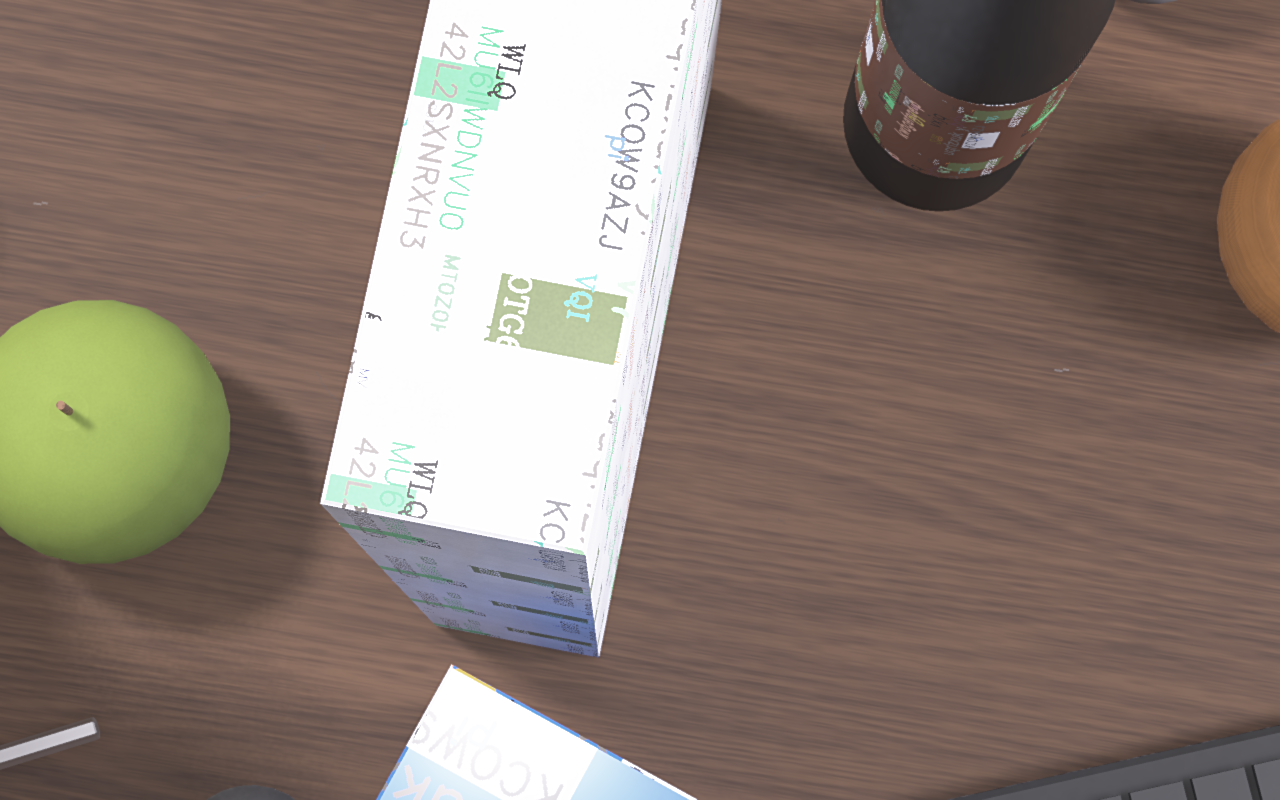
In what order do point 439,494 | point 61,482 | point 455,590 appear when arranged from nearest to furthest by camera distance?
point 439,494 → point 455,590 → point 61,482

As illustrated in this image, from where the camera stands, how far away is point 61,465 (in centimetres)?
67.7

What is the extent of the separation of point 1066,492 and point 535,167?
33.0cm

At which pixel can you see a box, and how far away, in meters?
[521,307], 0.461 meters

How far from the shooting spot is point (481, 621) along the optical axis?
68.3 centimetres

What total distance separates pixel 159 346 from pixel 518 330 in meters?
0.261

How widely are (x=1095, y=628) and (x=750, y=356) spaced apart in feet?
0.444

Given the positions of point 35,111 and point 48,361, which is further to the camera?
point 35,111

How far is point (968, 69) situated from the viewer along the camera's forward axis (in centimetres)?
62.7

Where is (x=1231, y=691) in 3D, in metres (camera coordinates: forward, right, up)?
(0.739, 0.181, -0.089)

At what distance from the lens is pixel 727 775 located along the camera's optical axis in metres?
0.733

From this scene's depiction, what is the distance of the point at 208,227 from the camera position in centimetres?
76.1

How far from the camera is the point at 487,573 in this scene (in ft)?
1.741

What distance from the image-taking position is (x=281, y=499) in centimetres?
74.6

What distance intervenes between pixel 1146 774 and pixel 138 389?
317mm

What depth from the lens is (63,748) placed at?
72.9cm

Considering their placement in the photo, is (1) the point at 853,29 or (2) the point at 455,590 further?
(1) the point at 853,29

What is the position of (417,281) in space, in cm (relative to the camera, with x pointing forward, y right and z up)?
(46.1, -4.3, 2.3)
